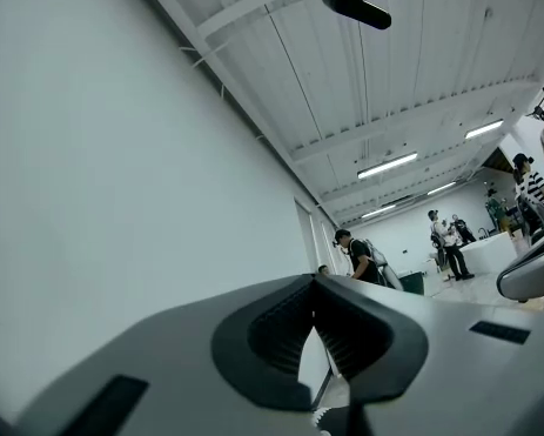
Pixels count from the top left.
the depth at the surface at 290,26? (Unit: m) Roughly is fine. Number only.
0.97
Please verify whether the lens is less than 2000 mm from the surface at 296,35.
Yes.
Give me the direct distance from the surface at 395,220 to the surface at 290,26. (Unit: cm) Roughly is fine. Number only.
586
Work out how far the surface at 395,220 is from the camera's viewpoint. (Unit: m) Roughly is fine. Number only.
4.94
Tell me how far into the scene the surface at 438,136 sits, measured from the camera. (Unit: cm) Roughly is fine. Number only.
235
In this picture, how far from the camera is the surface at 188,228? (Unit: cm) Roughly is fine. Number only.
86
